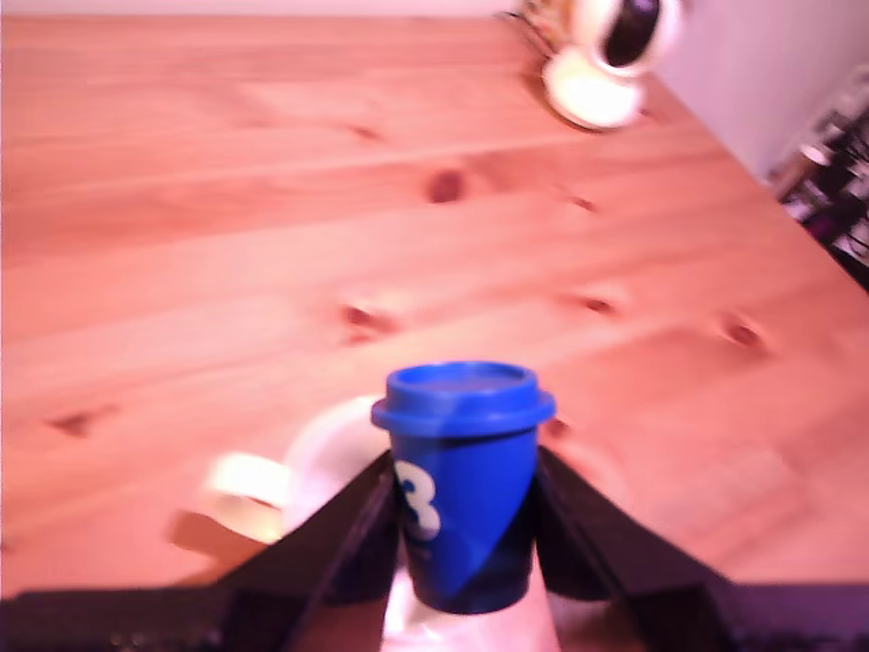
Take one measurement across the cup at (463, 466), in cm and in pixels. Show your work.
Physical size ~ 4.9 cm
Opposite edges: (463, 361), (463, 613)
Apparent size = 613 - 361 = 252 px
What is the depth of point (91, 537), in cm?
25.5
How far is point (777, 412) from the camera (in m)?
0.397
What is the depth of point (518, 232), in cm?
43.6
